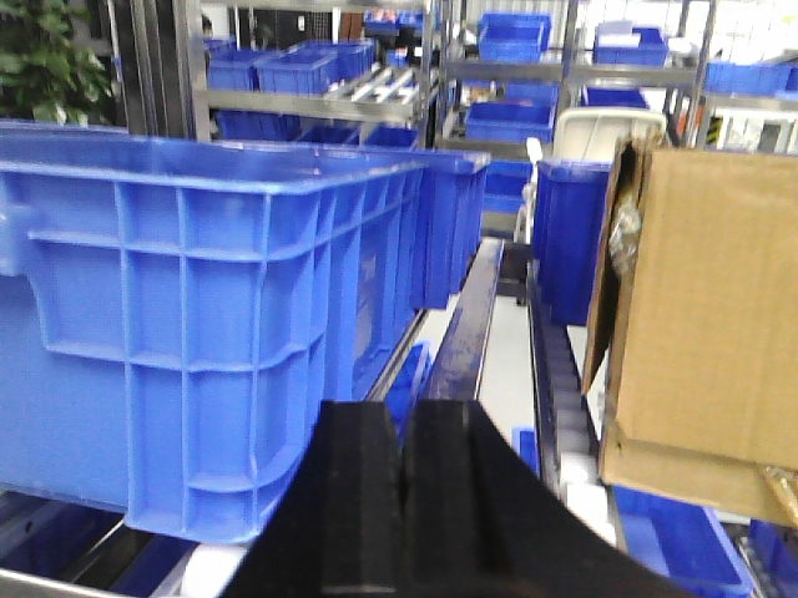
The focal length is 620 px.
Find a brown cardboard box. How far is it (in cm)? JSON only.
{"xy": [700, 312], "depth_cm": 31.8}
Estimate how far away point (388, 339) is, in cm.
53.0
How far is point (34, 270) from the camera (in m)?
0.261
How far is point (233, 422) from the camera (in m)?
0.275
